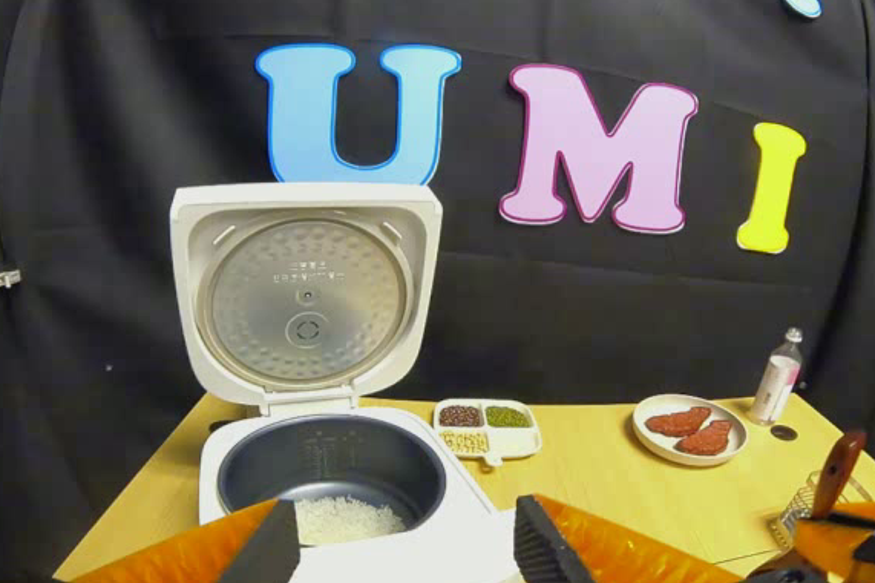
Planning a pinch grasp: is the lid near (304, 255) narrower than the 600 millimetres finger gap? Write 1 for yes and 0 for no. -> 1
